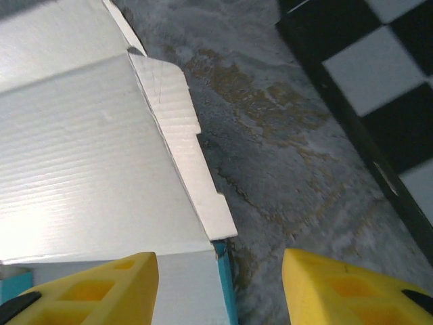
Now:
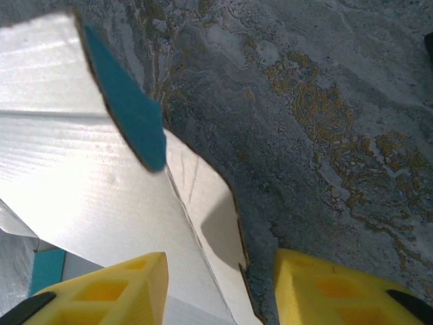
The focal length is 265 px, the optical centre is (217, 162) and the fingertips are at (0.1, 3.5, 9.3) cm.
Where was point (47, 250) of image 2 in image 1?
[14, 275]
